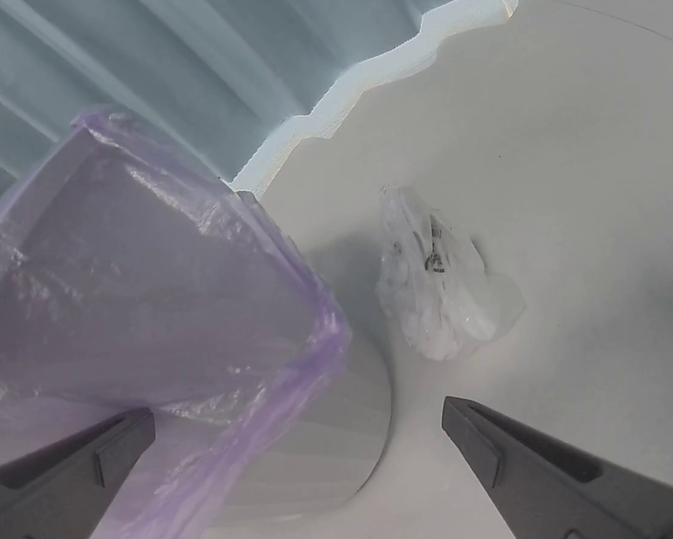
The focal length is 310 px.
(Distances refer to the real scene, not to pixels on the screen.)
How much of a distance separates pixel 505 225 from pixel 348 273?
15.8 centimetres

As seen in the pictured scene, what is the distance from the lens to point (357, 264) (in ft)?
1.07

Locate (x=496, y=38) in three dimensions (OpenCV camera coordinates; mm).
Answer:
(242, -330, 365)

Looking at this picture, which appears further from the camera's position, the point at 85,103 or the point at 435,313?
the point at 85,103

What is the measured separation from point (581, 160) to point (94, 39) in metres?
0.72

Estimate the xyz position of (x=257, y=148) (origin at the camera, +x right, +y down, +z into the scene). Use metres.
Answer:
(-0.169, -0.264, 0.639)

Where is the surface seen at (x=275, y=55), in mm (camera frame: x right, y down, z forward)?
(-101, -379, 478)

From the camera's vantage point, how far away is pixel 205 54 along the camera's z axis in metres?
0.49

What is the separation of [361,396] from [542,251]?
0.17 meters

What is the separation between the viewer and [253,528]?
228 millimetres

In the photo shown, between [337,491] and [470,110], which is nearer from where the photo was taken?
[337,491]

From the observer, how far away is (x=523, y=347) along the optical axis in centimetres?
18.9

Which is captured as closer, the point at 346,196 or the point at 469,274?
the point at 469,274

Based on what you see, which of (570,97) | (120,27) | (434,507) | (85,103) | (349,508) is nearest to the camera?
(434,507)

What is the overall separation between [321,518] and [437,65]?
1.890 ft

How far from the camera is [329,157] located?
484 millimetres

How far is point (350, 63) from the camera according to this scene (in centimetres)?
54.8

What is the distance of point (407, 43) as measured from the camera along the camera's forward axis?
46.8cm

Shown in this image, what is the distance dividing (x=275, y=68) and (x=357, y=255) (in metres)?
0.40

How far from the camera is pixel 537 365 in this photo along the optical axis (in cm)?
17.7

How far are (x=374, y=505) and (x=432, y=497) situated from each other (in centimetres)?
4.4

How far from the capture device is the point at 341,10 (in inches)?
17.64

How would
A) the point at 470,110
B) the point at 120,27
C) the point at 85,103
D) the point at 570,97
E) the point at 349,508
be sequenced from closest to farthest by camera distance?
1. the point at 349,508
2. the point at 570,97
3. the point at 470,110
4. the point at 120,27
5. the point at 85,103
